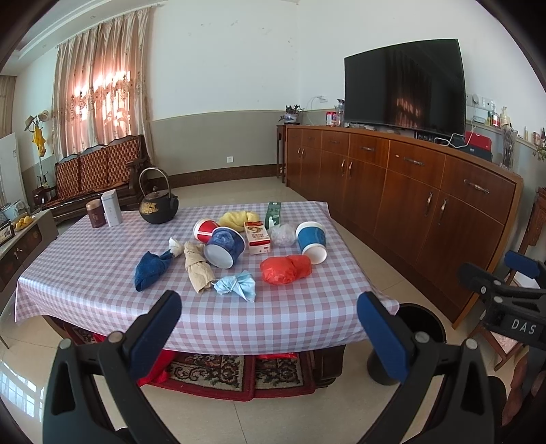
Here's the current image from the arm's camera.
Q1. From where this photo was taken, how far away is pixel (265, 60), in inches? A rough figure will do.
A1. Roughly 86 in.

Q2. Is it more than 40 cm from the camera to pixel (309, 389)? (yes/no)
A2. Yes.

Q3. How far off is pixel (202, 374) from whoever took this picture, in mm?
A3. Roughly 519 mm.

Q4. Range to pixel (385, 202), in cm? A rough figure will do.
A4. Roughly 110 cm.

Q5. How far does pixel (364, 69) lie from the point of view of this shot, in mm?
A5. Roughly 1183 mm.

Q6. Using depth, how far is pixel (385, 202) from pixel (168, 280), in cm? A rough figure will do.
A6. Roughly 119 cm.

